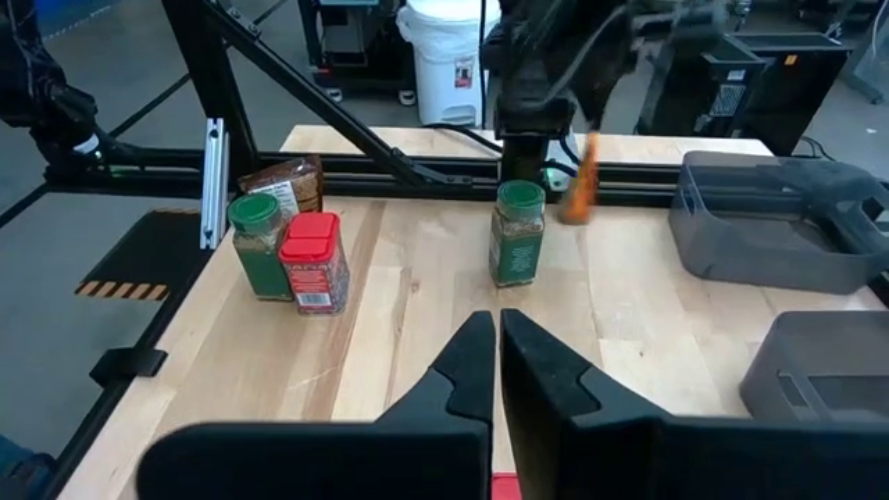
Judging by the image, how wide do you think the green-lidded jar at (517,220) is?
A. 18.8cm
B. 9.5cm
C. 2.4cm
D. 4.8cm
D

